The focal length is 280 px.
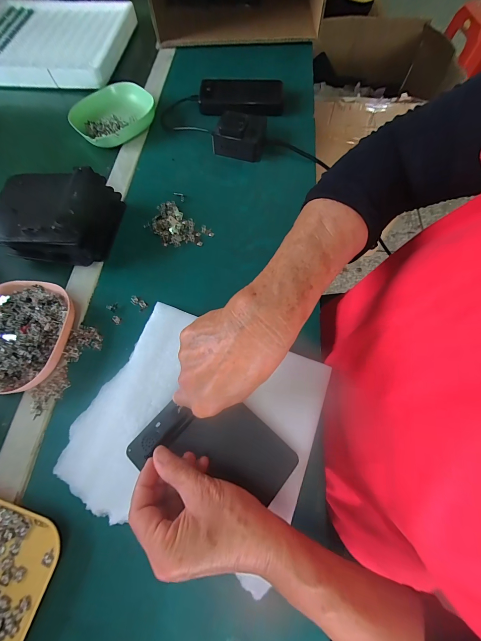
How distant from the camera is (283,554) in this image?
19.9 centimetres

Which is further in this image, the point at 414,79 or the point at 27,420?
the point at 414,79

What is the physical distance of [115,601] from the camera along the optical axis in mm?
260

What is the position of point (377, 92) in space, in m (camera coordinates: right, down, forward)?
(0.543, -0.907, 1.087)

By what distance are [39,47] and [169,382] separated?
75.9 cm

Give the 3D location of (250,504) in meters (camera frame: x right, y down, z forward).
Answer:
(0.007, 0.140, 0.215)

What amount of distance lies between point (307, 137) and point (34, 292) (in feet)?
1.63

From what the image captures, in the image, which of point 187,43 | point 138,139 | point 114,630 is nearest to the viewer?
point 114,630

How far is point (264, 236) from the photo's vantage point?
0.41 metres

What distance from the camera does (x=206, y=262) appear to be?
39.2 cm

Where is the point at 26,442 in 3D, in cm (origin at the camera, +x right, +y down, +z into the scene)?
(-22.9, 13.1, 29.9)

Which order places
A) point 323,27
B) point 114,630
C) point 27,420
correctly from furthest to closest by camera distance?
point 323,27 > point 27,420 > point 114,630

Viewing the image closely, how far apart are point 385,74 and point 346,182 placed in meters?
1.20

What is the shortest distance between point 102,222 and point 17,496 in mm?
325

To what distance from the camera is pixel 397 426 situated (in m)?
0.22

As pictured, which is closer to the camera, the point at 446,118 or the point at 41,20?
the point at 446,118

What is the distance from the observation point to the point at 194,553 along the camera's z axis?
0.624 feet

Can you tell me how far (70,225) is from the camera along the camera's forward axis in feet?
1.07

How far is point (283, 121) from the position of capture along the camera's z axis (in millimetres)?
498

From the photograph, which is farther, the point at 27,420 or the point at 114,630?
the point at 27,420

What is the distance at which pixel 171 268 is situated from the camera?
0.39 meters

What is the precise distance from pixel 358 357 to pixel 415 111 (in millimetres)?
215

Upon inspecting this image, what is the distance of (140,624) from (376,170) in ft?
1.49
